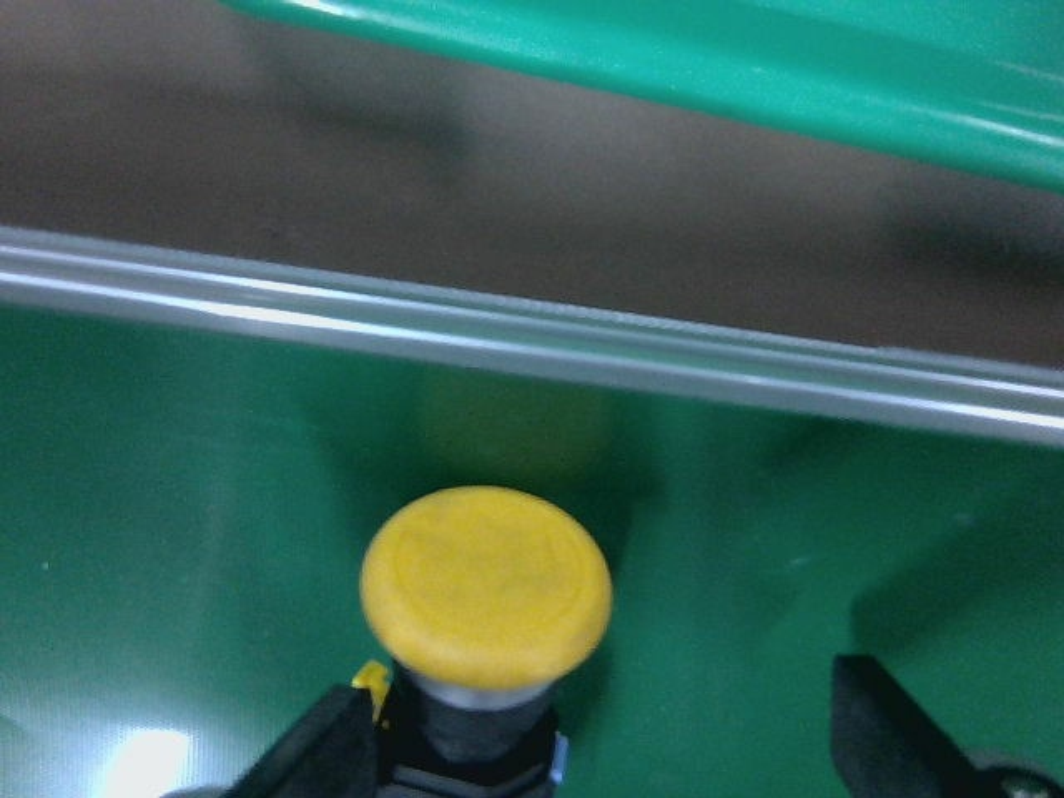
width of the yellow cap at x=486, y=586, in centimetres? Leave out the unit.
4.7
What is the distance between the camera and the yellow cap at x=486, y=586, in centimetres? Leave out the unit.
14.6
